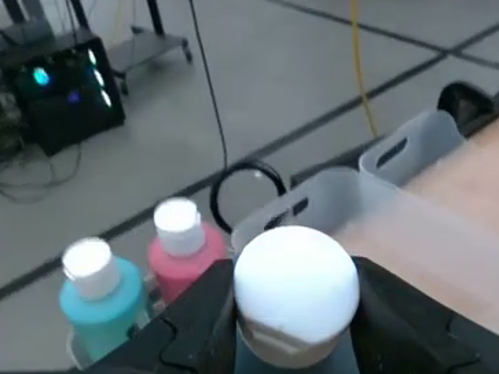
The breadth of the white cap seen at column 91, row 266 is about 2.6 cm.
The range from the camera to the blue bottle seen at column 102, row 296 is 25.4 cm.
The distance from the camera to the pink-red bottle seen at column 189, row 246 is 26.9 cm.
